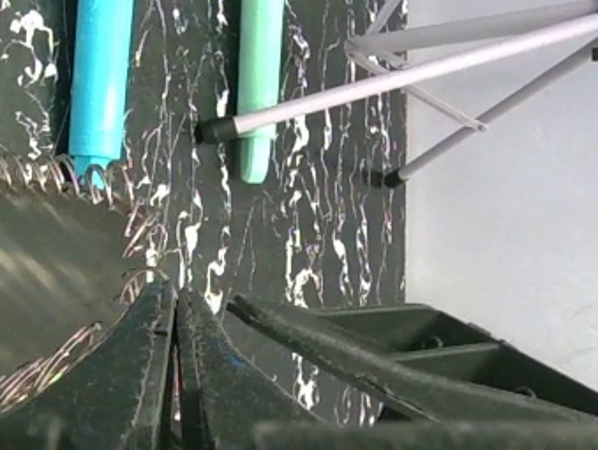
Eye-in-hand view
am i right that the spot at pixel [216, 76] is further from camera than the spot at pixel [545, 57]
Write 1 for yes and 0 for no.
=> 0
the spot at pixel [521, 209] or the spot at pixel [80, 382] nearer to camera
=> the spot at pixel [80, 382]
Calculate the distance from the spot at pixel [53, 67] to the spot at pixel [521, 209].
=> 608 mm
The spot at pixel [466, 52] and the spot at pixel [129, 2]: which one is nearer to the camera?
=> the spot at pixel [129, 2]
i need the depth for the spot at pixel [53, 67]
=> 401 mm
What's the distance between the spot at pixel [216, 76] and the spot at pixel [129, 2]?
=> 138 mm
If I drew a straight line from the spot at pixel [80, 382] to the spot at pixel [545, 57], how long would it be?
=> 836 mm
